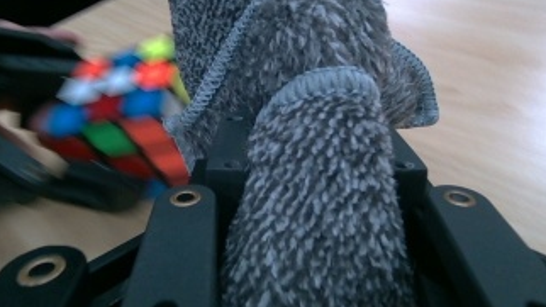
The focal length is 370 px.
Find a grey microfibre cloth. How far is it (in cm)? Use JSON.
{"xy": [317, 262], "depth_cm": 5.8}
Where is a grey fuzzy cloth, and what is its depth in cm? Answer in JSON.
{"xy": [280, 12], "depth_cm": 8.4}
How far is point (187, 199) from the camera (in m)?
0.07
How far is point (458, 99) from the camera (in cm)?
27.2
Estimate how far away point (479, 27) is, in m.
0.34
